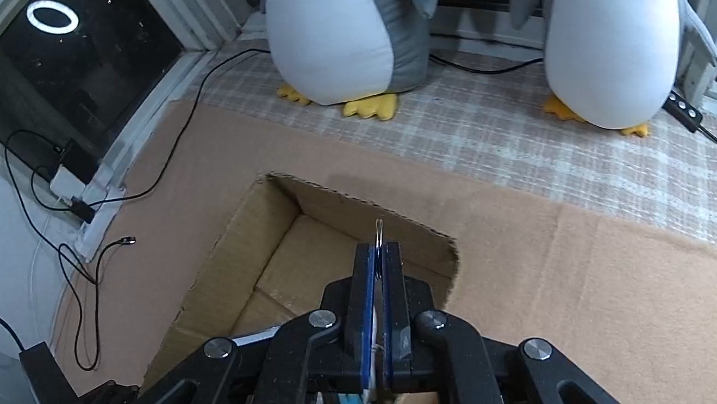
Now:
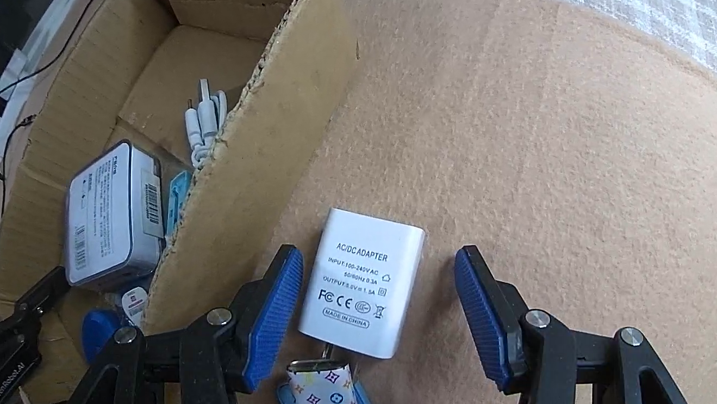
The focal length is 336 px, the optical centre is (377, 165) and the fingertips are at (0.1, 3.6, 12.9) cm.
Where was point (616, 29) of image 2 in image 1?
[638, 231]
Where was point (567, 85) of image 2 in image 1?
[597, 287]
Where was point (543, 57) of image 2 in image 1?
[584, 268]
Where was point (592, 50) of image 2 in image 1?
[618, 255]
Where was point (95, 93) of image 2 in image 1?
[237, 270]
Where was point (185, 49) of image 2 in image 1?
[314, 242]
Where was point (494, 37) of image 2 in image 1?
[553, 256]
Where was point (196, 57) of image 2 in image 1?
[327, 253]
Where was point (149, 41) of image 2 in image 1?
[280, 227]
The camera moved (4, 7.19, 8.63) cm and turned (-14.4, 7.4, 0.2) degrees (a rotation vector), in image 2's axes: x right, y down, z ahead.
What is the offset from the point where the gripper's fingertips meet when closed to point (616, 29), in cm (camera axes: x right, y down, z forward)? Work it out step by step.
In image 1: (638, 231)
Lens distortion: too large to triangulate
Depth by eye ≈ 14.1 cm
Right of the camera ≈ 13.3 cm
Down from the camera ≈ -7.6 cm
Offset = (right, down, depth) − fingertips = (13.3, -7.6, 14.1) − (0.1, 3.6, 12.9) = (13.2, -11.2, 1.2) cm
Between the fingers? no
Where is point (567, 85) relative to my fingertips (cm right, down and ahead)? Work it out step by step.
In image 1: (597, 287)
Lens distortion: too large to triangulate
Depth by eye ≈ 13.8 cm
Right of the camera ≈ 9.0 cm
Down from the camera ≈ -3.8 cm
Offset = (right, down, depth) − fingertips = (9.0, -3.8, 13.8) − (0.1, 3.6, 12.9) = (8.9, -7.4, 0.9) cm
Between the fingers? no
